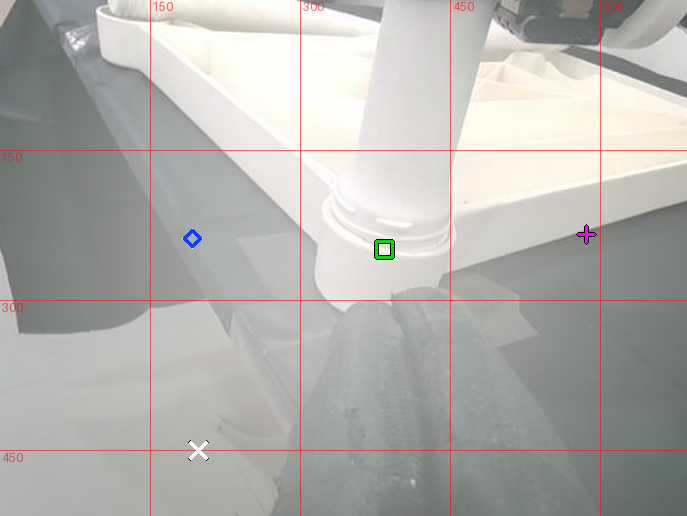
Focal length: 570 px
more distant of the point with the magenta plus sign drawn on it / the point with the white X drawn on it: the point with the white X drawn on it
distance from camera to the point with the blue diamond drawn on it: 25.8 cm
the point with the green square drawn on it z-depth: 20.0 cm
